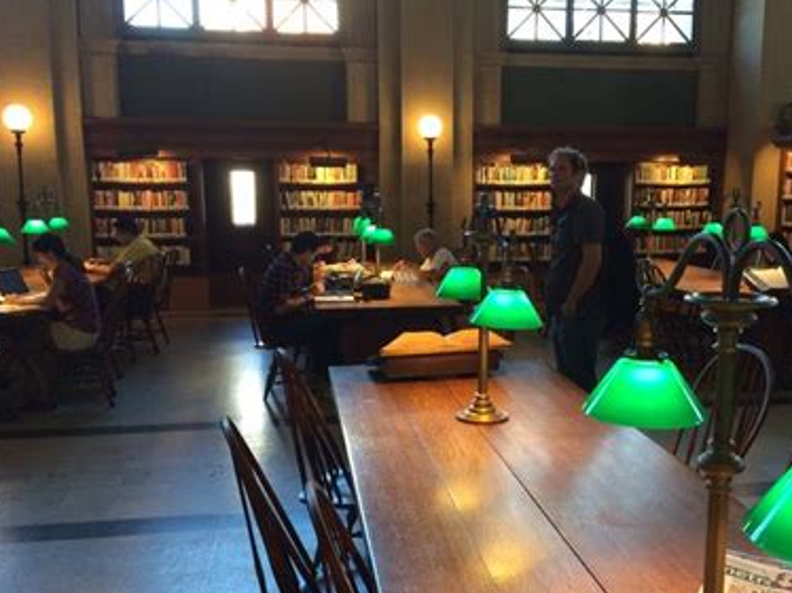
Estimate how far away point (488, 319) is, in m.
2.342
